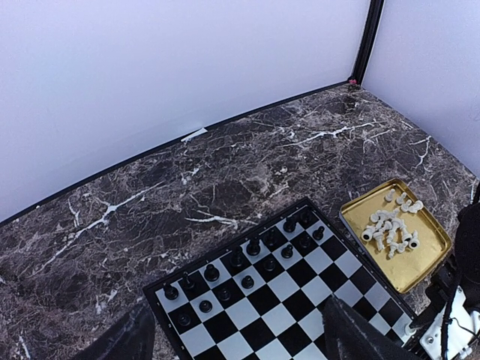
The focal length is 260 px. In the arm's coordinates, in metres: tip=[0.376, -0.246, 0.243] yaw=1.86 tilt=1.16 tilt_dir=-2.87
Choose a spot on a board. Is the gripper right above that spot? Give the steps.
Board: at (268, 320)
Spot straight below the gripper: (234, 353)
Error right in the picture ≈ 0.042 m
Error up in the picture ≈ 0.040 m
Picture right, in the arm's axes = (cos(yaw), sin(yaw)) = (cos(1.86), sin(1.86)) = (-0.285, 0.958)
Picture up, in the arm's axes = (-sin(yaw), cos(yaw)) = (-0.958, -0.285)
Move = error right × picture right + error up × picture up = 0.042 × (-0.285, 0.958) + 0.040 × (-0.958, -0.285) = (-0.050, 0.029) m
New position = tip + move = (0.376, -0.246) + (-0.050, 0.029) = (0.326, -0.217) m
Length of the move = √((-0.050)² + 0.029²) = 0.058 m
Lined up (within 0.02 m)? 0.058 ≥ 0.02, so no
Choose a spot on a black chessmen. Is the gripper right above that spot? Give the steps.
Black chessmen: at (211, 274)
Spot straight below the gripper: (234, 353)
Error right in the picture ≈ -0.028 m
Error up in the picture ≈ 0.097 m
Picture right, in the arm's axes = (cos(yaw), sin(yaw)) = (cos(1.86), sin(1.86)) = (-0.285, 0.958)
Picture up, in the arm's axes = (-sin(yaw), cos(yaw)) = (-0.958, -0.285)
Move = error right × picture right + error up × picture up = -0.028 × (-0.285, 0.958) + 0.097 × (-0.958, -0.285) = (-0.085, -0.054) m
New position = tip + move = (0.376, -0.246) + (-0.085, -0.054) = (0.291, -0.300) m
Length of the move = √((-0.085)² + (-0.054)²) = 0.101 m
Lined up (within 0.02 m)? 0.101 ≥ 0.02, so no
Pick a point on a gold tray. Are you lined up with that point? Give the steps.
Gold tray: at (409, 266)
Spot straight below the gripper: (234, 353)
Error right in the picture ≈ 0.277 m
Error up in the picture ≈ 0.096 m
Picture right, in the arm's axes = (cos(yaw), sin(yaw)) = (cos(1.86), sin(1.86)) = (-0.285, 0.958)
Picture up, in the arm's axes = (-sin(yaw), cos(yaw)) = (-0.958, -0.285)
Move = error right × picture right + error up × picture up = 0.277 × (-0.285, 0.958) + 0.096 × (-0.958, -0.285) = (-0.171, 0.238) m
New position = tip + move = (0.376, -0.246) + (-0.171, 0.238) = (0.205, -0.008) m
Length of the move = √((-0.171)² + 0.238²) = 0.293 m
Lined up (within 0.02 m)? 0.293 ≥ 0.02, so no
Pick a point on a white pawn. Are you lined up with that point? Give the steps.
White pawn: at (388, 196)
Spot straight below the gripper: (234, 353)
Error right in the picture ≈ 0.282 m
Error up in the picture ≈ 0.230 m
Picture right, in the arm's axes = (cos(yaw), sin(yaw)) = (cos(1.86), sin(1.86)) = (-0.285, 0.958)
Picture up, in the arm's axes = (-sin(yaw), cos(yaw)) = (-0.958, -0.285)
Move = error right × picture right + error up × picture up = 0.282 × (-0.285, 0.958) + 0.230 × (-0.958, -0.285) = (-0.301, 0.205) m
New position = tip + move = (0.376, -0.246) + (-0.301, 0.205) = (0.075, -0.041) m
Length of the move = √((-0.301)² + 0.205²) = 0.364 m
Lined up (within 0.02 m)? 0.364 ≥ 0.02, so no
